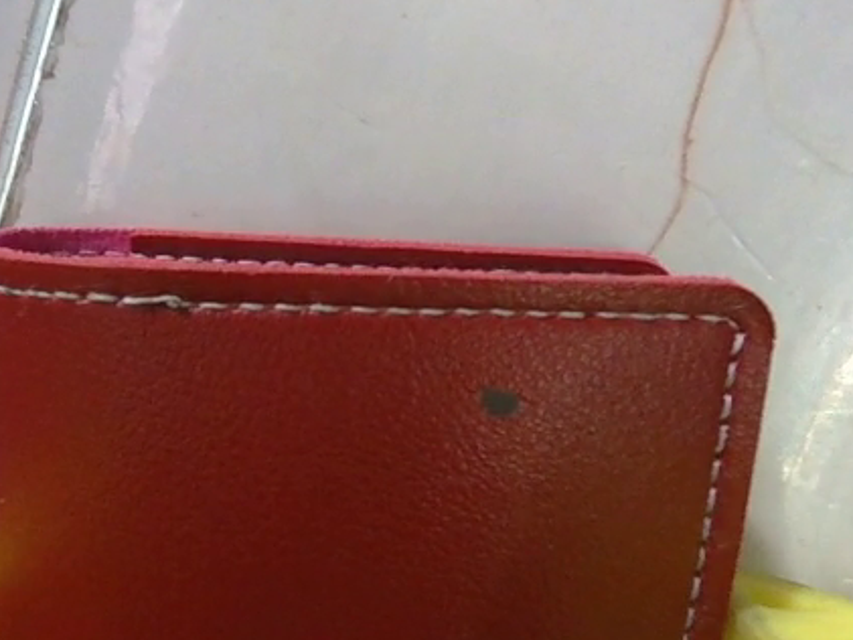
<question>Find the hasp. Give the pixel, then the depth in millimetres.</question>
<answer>I can't see the hasp here.</answer>
